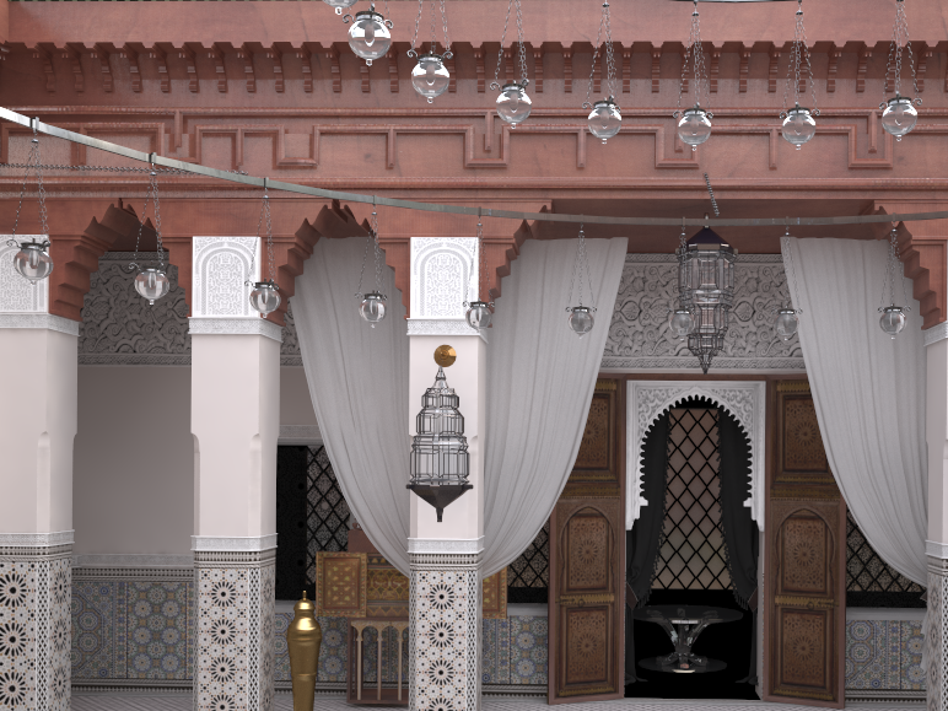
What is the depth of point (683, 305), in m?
3.27
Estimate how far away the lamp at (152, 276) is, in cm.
267.9
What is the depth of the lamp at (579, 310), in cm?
329.3
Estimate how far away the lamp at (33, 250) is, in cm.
241.2
